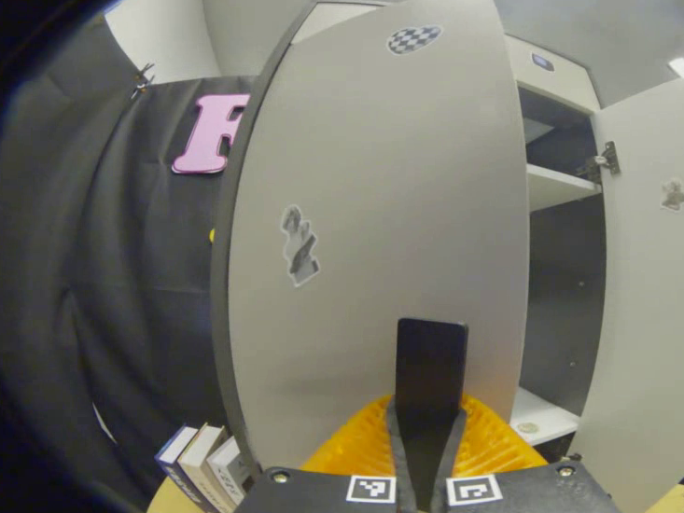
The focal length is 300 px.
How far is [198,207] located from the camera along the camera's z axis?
74.7cm

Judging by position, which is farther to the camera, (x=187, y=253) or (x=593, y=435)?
(x=187, y=253)

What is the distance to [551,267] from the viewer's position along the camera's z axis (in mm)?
422

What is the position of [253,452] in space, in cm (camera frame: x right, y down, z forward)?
(-7.7, 15.8, 16.7)

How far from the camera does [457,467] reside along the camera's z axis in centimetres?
7.1

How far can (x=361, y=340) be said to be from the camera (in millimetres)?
159

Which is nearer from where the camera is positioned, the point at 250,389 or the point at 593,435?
the point at 250,389

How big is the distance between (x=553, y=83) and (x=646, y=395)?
50.8cm

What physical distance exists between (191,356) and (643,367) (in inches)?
35.69

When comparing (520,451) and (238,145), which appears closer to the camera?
(520,451)

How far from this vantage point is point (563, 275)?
0.39 meters

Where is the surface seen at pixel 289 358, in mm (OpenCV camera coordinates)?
(-34, 68, 169)

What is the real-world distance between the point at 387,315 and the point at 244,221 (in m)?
0.11

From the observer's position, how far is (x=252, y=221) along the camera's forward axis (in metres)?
0.18

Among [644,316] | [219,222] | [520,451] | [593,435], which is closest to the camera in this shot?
[520,451]

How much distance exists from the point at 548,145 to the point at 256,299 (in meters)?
0.55

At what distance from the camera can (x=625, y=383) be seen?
0.22 metres

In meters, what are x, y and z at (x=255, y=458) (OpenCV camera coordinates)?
(-0.078, 0.164, 0.166)

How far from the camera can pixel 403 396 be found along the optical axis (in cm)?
11.9

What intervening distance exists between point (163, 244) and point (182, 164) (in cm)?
26.5

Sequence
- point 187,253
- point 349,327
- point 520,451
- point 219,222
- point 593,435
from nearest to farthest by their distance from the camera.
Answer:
point 520,451, point 349,327, point 219,222, point 593,435, point 187,253

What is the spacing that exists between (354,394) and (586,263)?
40.8 cm

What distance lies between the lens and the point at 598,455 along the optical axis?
0.21 m
